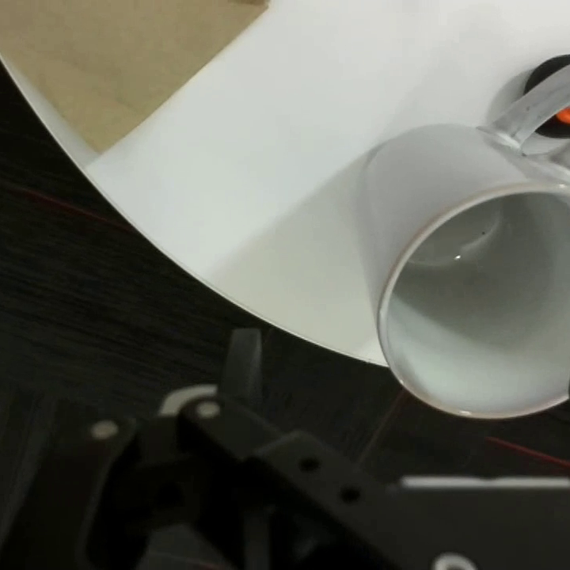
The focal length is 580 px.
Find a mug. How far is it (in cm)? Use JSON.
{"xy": [503, 254], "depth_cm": 28.9}
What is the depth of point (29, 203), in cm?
103.3
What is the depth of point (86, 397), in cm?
123.6
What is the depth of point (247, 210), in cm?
30.4
